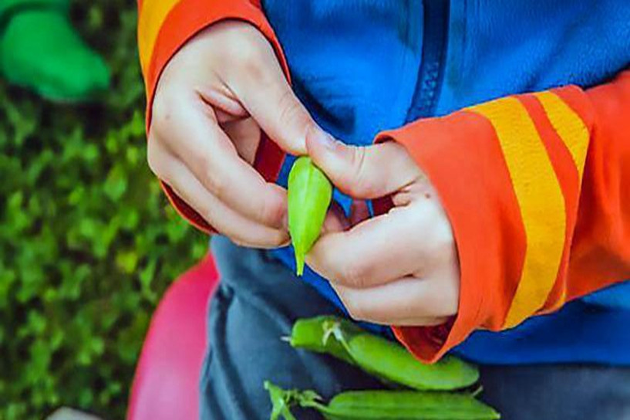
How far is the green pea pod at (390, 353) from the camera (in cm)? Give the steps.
Endpoints: (294, 323), (472, 385)
Physical size ≈ 6.9 cm
Size in pixels = √((472 - 294)² + (385 - 323)²) = 188 px
Focal length ≈ 1820 px
Distance = focal length × physical size / size in pixels = 1820 × 6.9 / 188 = 66.8 cm
